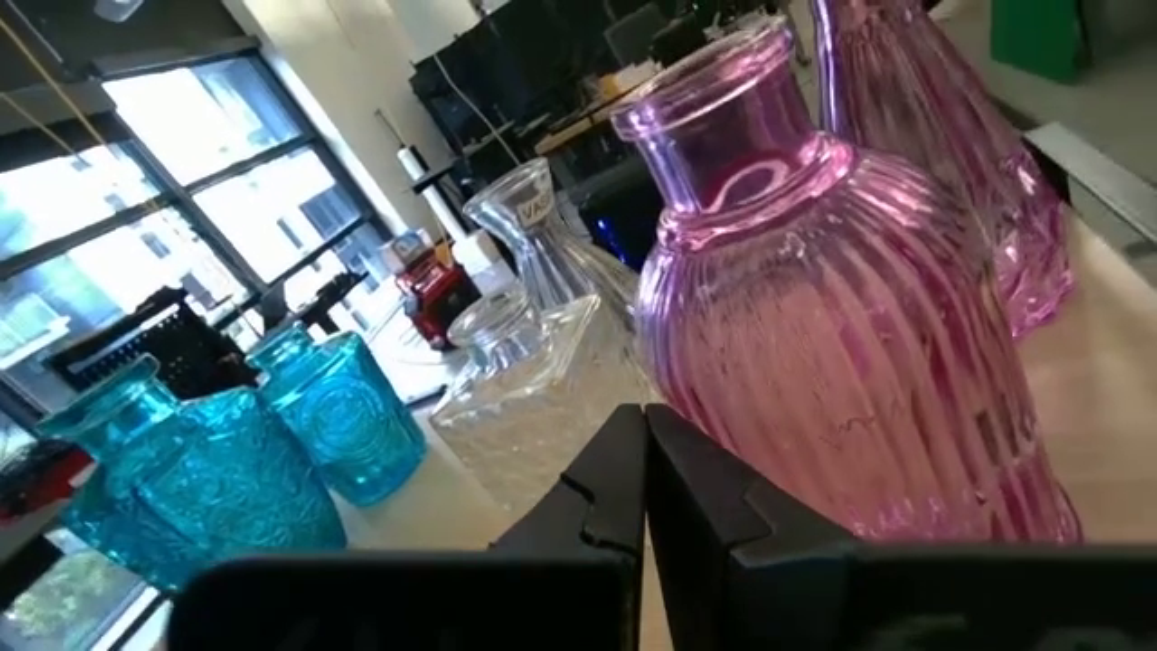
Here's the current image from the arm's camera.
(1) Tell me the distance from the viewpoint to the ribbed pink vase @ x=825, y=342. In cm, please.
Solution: 9.1 cm.
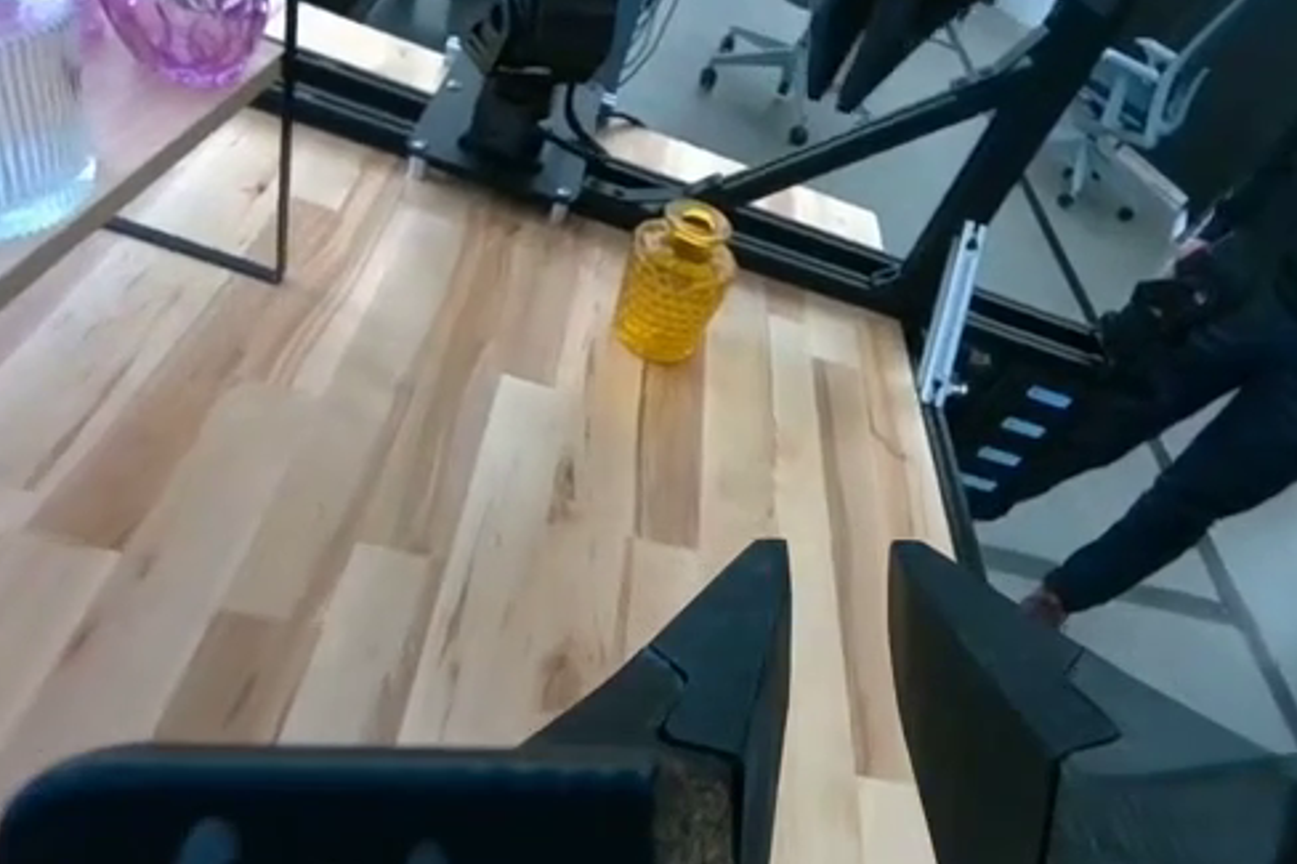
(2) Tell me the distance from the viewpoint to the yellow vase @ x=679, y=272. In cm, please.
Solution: 56.1 cm.
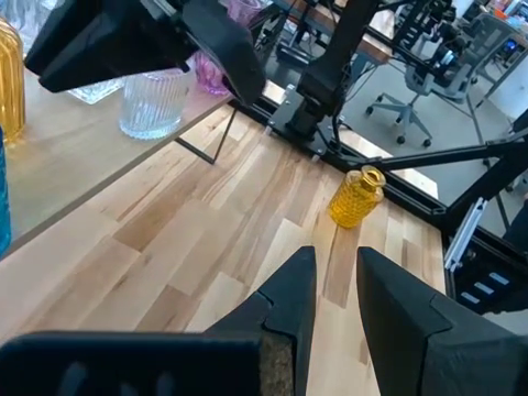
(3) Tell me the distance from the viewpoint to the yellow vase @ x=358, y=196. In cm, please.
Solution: 57.9 cm.
